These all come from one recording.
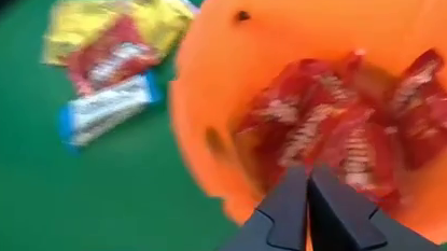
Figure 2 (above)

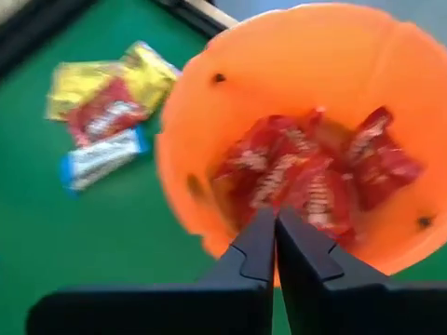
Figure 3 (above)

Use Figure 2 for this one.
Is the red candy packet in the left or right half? left
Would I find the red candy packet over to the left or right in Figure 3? left
